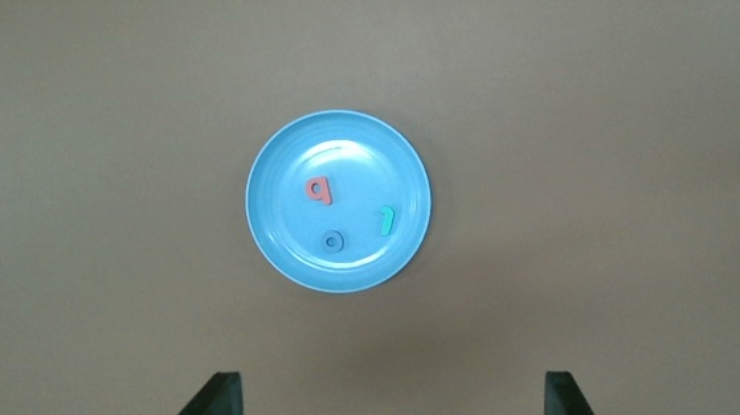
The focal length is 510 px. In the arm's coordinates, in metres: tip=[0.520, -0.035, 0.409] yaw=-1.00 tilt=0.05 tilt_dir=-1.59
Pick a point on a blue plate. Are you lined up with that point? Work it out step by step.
Blue plate: pixel (285, 230)
Going straight down, the gripper lands at: (404, 204)
Gap right in the image: about -0.133 m
Gap up in the image: about -0.025 m
Image right, in the arm's axes = (cos(yaw), sin(yaw)) = (cos(-1.00), sin(-1.00)) = (0.540, -0.841)
Image up, in the arm's axes = (-sin(yaw), cos(yaw)) = (0.841, 0.540)
Move = gap right * image right + gap up * image up = -0.133 * (0.540, -0.841) + (-0.025) * (0.841, 0.540) = (-0.093, 0.098) m
New position = tip + move = (0.520, -0.035) + (-0.093, 0.098) = (0.427, 0.063) m
Distance to move = sqrt((-0.093)^2 + 0.098^2) = 0.135 m
Lined up (within 0.02 m)? 0.135 >= 0.02, so no
